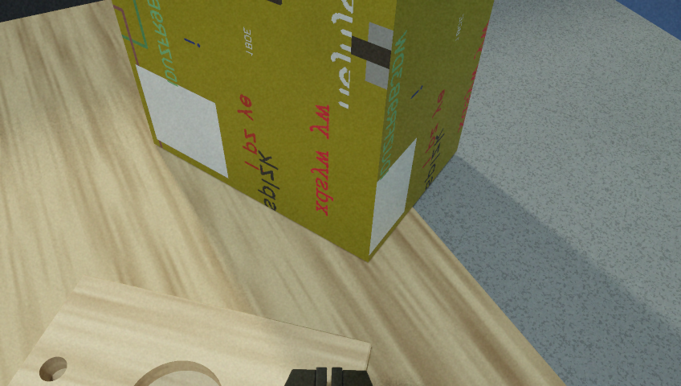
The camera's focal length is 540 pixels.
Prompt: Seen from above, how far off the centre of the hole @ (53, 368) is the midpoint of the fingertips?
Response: Approx. 8.1 cm.

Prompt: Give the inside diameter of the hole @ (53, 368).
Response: Approx. 0.7 cm.

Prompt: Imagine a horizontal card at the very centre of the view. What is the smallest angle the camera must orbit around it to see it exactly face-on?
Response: Approx. 43 degrees.

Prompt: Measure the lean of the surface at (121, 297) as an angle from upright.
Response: Approx. 90 degrees.

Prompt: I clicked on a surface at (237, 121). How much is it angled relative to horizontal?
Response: Approx. 90 degrees.

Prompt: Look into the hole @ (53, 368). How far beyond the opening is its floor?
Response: Approx. 0.8 cm.

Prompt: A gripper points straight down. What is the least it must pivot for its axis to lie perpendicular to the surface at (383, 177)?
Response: Approx. 90 degrees.

